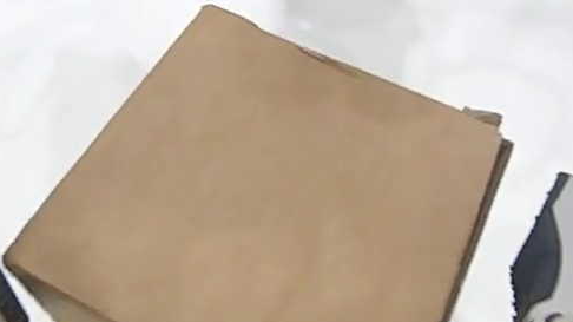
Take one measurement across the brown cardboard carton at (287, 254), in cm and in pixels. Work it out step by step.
Real size ≈ 7.9 cm
Edges: (70, 170), (447, 317)
Apparent size = √((447 - 70)² + (317 - 170)²) = 405 px
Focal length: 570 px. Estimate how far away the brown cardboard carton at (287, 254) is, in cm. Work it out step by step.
Depth = focal length × real size / apparent size = 570 × 7.9 / 405 = 11.1 cm
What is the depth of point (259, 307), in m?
0.10
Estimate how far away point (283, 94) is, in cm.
12.8
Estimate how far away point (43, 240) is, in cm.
10.7
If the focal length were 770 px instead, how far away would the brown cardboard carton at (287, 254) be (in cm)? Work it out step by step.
Depth = focal length × real size / apparent size = 770 × 7.9 / 405 = 15.0 cm
